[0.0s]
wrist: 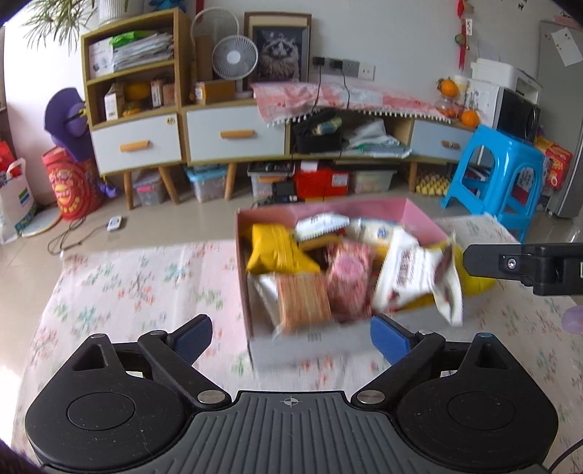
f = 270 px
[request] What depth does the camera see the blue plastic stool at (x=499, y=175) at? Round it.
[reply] Depth: 81 cm.
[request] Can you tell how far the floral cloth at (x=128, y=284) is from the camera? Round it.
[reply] The depth is 29 cm.
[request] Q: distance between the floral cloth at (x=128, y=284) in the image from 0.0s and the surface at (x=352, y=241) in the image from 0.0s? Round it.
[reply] My estimate is 27 cm.
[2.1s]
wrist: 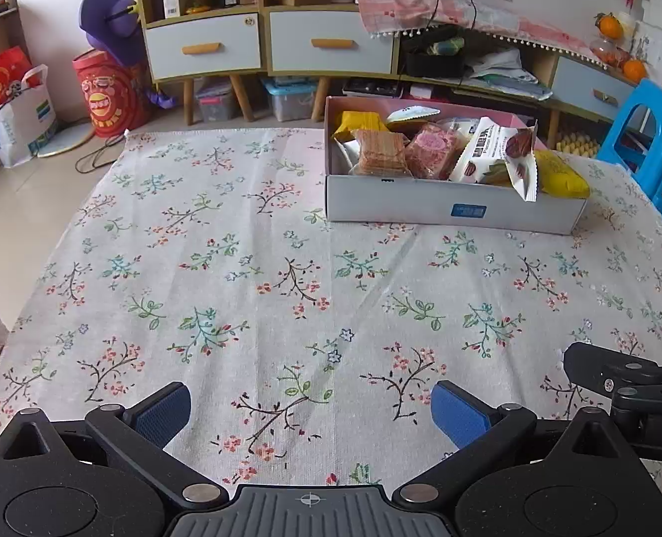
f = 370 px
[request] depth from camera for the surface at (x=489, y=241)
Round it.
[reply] 31 cm, roughly.
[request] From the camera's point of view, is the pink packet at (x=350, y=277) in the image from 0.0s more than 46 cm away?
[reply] no
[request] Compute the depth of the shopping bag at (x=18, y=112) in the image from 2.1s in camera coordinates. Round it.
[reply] That's 98 cm.
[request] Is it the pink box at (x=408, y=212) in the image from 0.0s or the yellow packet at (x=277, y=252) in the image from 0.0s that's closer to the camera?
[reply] The yellow packet is in front.
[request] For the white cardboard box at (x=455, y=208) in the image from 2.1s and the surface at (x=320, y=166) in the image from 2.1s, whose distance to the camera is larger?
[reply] The surface at (x=320, y=166) in the image from 2.1s, it's more distant.
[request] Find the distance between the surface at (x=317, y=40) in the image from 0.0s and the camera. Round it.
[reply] About 95 cm.
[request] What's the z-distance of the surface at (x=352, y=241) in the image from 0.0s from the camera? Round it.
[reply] I'd say 27 cm.
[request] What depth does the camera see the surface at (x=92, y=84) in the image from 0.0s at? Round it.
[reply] The camera is 67 cm from the surface at (x=92, y=84) in the image from 0.0s.
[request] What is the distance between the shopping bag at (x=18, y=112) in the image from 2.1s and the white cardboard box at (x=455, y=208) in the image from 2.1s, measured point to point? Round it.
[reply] Looks like 160 cm.
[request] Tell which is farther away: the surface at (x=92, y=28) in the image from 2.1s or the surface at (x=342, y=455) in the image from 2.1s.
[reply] The surface at (x=92, y=28) in the image from 2.1s is farther.
